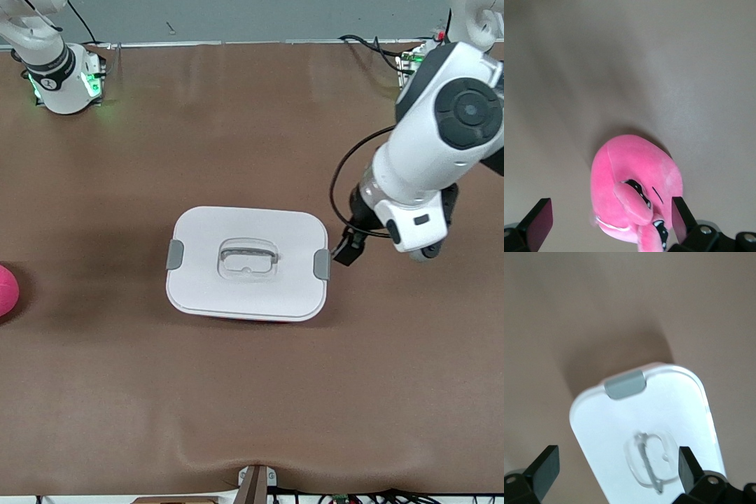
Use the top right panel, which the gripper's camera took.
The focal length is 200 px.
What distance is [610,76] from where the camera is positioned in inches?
15.37

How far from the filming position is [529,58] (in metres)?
0.397

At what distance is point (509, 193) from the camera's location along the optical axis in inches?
18.21

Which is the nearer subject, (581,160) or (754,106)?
(754,106)

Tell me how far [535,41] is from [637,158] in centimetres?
29.9

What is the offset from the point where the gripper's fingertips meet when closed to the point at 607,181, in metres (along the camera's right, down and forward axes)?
(-0.019, 0.022, 0.137)

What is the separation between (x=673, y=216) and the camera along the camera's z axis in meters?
0.143

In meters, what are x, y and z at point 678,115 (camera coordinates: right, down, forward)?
(0.093, -0.021, 0.393)

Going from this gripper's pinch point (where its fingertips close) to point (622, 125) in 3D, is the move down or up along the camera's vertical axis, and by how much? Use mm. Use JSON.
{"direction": "up", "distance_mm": 62}

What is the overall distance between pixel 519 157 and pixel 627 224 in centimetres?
29.7

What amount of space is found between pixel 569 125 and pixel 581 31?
184mm

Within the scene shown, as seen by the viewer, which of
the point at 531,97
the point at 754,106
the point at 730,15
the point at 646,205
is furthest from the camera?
the point at 531,97

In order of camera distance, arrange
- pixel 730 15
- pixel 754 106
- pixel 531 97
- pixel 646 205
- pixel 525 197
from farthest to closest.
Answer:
pixel 525 197 > pixel 531 97 > pixel 754 106 > pixel 730 15 > pixel 646 205

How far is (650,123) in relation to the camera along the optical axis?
40.2cm

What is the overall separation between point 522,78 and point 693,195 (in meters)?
0.425

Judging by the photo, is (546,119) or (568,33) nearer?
(568,33)

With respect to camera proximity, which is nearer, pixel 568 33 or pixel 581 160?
pixel 568 33

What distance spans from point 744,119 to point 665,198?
0.701 feet

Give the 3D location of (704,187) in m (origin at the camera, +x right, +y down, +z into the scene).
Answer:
(0.153, 0.125, 0.417)

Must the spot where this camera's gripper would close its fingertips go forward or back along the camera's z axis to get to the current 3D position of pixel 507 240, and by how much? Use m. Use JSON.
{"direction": "back", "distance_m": 0.066}

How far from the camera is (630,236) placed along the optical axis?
289mm

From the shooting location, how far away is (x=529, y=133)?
0.428m

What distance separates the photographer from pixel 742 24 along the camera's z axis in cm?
35.3

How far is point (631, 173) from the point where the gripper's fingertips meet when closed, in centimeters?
13.3

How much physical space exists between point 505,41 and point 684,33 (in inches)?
13.56

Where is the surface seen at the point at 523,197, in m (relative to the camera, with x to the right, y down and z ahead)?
(-0.247, 0.165, 0.461)

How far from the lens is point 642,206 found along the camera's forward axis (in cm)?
24.5
